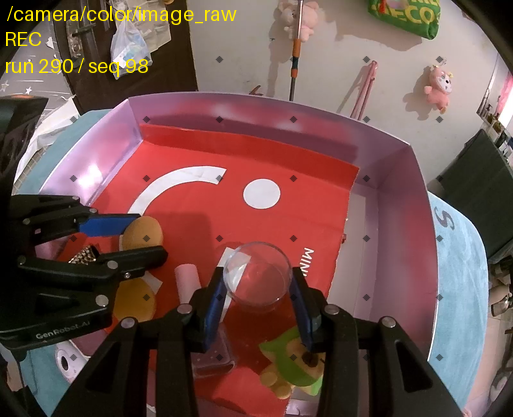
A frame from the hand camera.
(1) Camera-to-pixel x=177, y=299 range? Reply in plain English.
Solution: It's about 12.8 centimeters away.
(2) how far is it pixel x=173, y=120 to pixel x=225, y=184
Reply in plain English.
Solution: Roughly 10.2 centimeters in a straight line.
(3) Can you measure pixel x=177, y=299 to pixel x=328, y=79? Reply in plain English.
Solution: It comes to 112.7 centimeters.
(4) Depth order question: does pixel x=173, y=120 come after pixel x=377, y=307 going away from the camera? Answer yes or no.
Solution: yes
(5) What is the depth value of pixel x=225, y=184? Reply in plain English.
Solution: It's about 17.8 centimeters away.
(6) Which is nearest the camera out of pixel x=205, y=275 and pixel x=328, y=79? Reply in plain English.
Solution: Pixel x=205, y=275 is nearer the lens.
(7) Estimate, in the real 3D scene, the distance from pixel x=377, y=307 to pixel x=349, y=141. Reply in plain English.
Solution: It's about 13.5 centimeters.
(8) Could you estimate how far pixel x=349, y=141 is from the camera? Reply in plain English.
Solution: It's roughly 14.4 centimeters from the lens.
